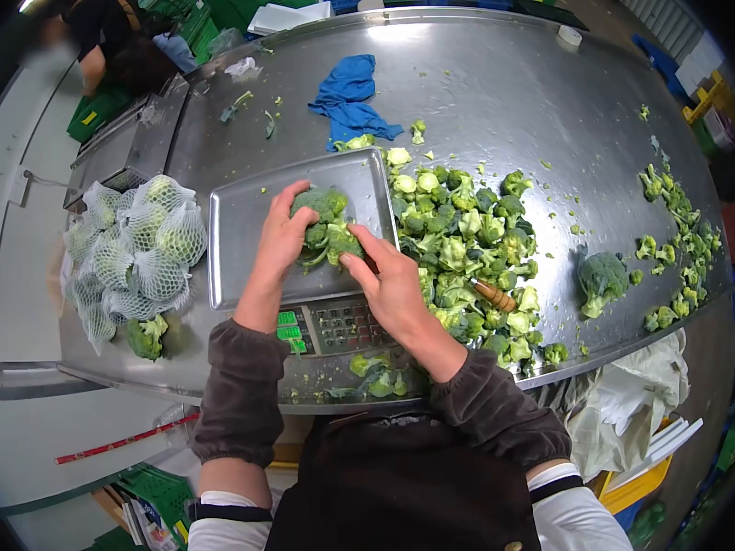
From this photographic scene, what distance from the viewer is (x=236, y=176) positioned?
60.7cm

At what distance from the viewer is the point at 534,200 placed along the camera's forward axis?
0.511 m

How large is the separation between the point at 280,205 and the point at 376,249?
5.22 inches

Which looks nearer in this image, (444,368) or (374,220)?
(444,368)

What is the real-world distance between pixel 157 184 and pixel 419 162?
2.010 ft

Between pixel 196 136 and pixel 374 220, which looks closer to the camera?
pixel 374 220

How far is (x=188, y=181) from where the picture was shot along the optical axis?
0.625 meters

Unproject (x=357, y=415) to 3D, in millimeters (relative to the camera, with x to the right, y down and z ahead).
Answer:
(-16, 243, 446)

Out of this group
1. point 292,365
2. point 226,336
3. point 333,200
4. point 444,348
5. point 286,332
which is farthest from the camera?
point 292,365

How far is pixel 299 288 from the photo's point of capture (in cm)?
44.4

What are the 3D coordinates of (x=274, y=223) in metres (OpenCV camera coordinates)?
(-0.108, -0.061, 0.314)

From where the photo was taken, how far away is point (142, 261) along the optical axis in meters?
0.465

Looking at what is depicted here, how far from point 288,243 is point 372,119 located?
41.7cm

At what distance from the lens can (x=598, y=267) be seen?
1.307ft

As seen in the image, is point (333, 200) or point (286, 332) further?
point (286, 332)

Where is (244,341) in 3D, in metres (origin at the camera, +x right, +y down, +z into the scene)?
(-0.133, 0.072, 0.280)

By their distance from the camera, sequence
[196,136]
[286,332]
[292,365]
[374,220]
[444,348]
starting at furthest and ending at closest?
[196,136] > [292,365] > [286,332] > [374,220] > [444,348]

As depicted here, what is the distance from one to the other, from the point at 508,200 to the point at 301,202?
0.376 m

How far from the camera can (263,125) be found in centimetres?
61.8

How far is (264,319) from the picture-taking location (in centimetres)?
30.5

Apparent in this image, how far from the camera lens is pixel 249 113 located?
638 millimetres

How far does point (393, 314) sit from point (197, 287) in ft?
1.684

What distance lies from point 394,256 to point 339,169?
0.245 m
